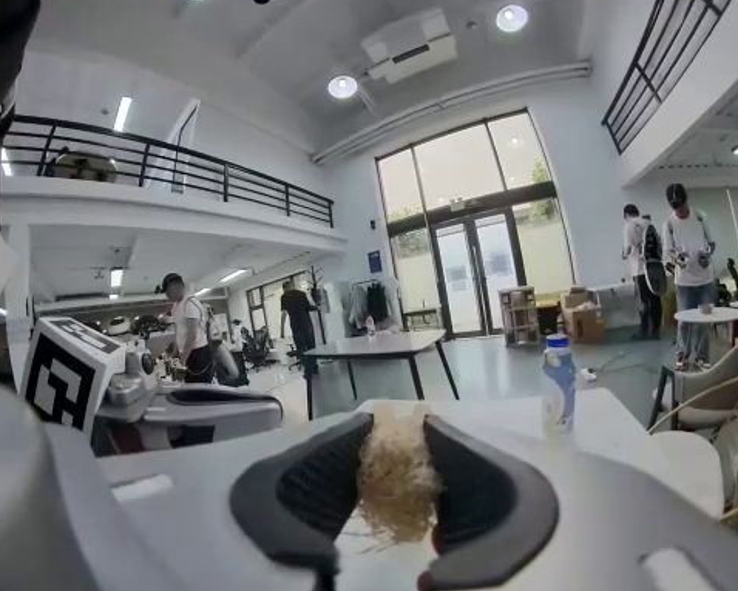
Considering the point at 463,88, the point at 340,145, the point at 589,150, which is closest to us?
the point at 589,150

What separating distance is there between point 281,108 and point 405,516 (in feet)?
18.970

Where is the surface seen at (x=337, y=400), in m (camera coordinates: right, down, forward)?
(-0.396, 1.244, 2.640)

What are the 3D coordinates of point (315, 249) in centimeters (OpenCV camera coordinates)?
(-107.6, -92.7, 464.1)

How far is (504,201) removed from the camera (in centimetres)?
366.5

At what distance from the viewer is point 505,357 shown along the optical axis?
2.783 m

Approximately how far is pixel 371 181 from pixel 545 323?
4.373 metres

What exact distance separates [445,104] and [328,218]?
3356 mm

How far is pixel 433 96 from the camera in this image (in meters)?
3.605

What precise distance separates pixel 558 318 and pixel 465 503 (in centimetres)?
433.6

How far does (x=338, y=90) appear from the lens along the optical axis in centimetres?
337.9

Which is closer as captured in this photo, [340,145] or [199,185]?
[199,185]

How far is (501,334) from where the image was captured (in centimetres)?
388.8

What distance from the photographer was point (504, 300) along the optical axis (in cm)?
320.1

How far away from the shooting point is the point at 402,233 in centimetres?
467.3

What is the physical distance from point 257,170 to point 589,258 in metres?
5.777

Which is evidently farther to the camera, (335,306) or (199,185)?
(335,306)

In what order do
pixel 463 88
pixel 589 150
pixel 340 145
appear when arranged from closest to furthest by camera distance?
pixel 589 150, pixel 463 88, pixel 340 145

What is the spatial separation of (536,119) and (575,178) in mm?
1354

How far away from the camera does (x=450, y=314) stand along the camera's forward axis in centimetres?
433.1

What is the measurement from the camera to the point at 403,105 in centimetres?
389.6

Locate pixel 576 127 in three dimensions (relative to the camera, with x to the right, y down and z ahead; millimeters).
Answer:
(3513, -3037, 2596)
